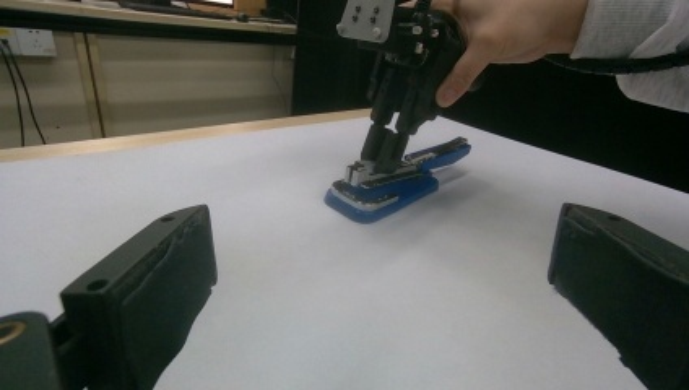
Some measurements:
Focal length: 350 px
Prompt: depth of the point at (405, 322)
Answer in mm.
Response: 216mm

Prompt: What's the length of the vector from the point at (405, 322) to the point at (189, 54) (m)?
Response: 1.572m

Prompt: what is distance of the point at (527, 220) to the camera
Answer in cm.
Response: 36.2cm

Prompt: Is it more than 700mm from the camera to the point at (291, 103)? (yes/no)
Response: yes

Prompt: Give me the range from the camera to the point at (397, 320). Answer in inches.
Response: 8.5in

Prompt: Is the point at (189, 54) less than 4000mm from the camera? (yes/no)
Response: yes

